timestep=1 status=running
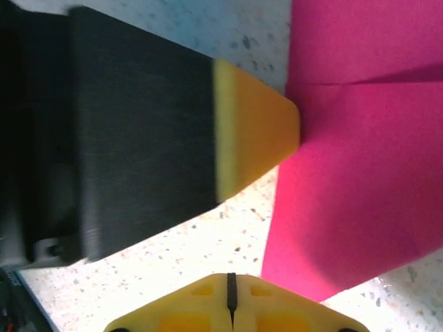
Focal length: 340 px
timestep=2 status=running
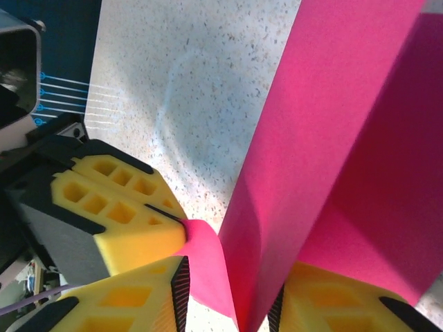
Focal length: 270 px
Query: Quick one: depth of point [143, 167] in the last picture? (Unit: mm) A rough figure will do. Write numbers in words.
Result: one hundred forty-seven millimetres
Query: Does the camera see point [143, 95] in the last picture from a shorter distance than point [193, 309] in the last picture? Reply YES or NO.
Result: NO
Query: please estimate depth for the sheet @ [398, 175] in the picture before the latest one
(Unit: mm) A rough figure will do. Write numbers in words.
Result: ninety-two millimetres
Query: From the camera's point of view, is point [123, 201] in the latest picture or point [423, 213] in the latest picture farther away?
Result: point [123, 201] in the latest picture
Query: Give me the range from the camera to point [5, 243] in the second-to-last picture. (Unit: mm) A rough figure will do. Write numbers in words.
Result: eighty-one millimetres
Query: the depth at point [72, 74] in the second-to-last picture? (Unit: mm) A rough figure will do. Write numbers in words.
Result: seventy-two millimetres
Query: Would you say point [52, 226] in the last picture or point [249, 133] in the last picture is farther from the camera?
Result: point [249, 133] in the last picture
